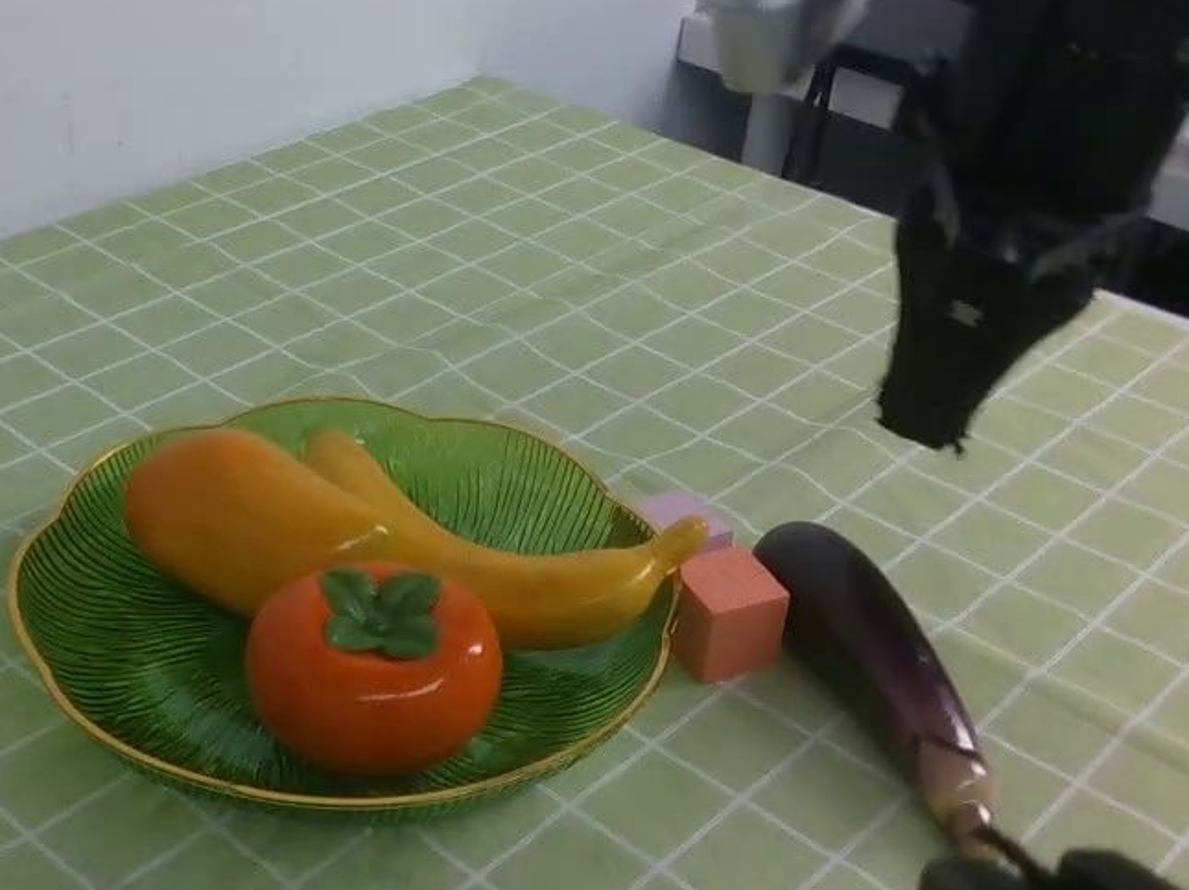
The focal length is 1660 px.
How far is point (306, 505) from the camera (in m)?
0.586
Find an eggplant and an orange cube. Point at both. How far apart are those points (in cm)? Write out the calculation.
Eggplant: pixel (856, 638), depth ~ 58.8 cm
Orange cube: pixel (732, 596), depth ~ 59.5 cm
Gap in the image plane ~ 4.5 cm
Depth gap = 59.5 - 58.8 = 0.7 cm
Straight-line distance = sqrt(gap in the image plane**2 + depth gap**2) = sqrt(4.5**2 + 0.7**2) = 4.6 cm
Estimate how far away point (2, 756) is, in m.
0.563
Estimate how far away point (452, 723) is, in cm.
53.7
